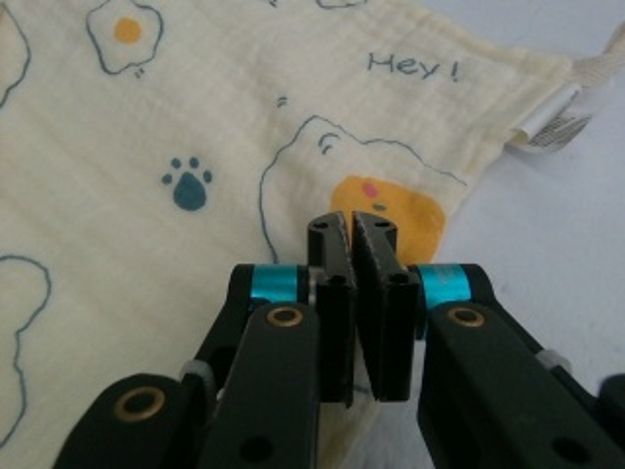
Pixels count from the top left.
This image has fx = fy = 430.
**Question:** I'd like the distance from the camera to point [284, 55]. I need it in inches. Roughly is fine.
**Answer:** 7 in

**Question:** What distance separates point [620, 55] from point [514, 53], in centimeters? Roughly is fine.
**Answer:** 4 cm

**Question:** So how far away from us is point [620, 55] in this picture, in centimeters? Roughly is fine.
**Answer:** 17 cm

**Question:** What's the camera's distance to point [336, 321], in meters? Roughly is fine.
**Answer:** 0.08 m

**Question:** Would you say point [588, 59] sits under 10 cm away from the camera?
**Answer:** no

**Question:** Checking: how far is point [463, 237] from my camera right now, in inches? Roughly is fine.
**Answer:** 5 in

